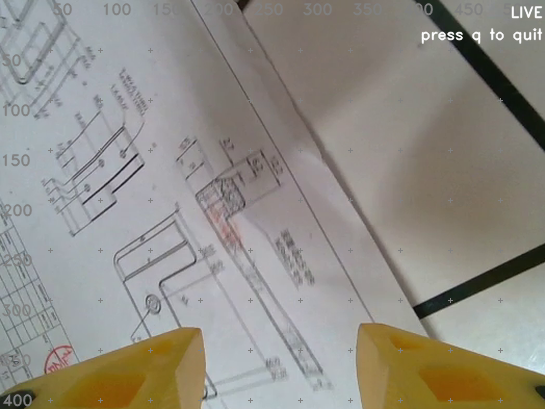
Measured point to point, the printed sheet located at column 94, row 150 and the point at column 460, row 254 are 6 inches apart.
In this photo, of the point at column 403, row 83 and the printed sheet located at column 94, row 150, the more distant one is the printed sheet located at column 94, row 150.
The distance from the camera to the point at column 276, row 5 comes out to 4 inches.
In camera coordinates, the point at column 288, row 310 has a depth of 5 inches.
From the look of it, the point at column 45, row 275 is 9 inches from the camera.
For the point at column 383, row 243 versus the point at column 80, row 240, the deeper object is the point at column 80, row 240.
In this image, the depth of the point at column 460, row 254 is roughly 4 inches.
